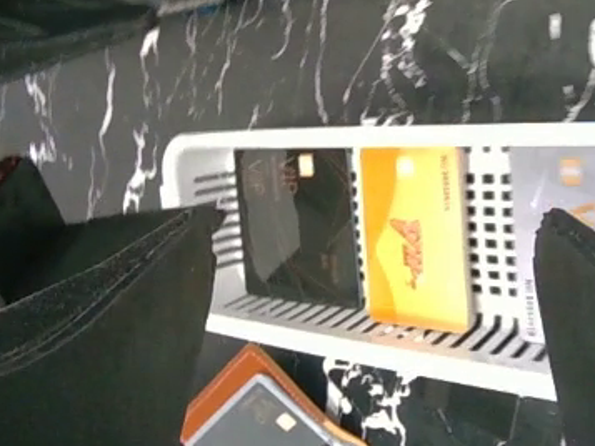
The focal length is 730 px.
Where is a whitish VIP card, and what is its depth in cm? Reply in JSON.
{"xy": [594, 182], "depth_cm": 28.9}
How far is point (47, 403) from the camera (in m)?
0.074
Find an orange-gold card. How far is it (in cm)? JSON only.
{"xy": [412, 177], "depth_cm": 33.6}
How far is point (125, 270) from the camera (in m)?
0.105
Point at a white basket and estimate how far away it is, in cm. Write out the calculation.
Pixel: (485, 356)
Opposite edges: (431, 125), (431, 376)
Size in the image = 376 - 125 = 251 px
Actual size ≈ 10.9 cm
Distance = focal length · actual size / size in the image = 730 · 10.9 / 251 = 31.7 cm
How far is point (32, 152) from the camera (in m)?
0.553
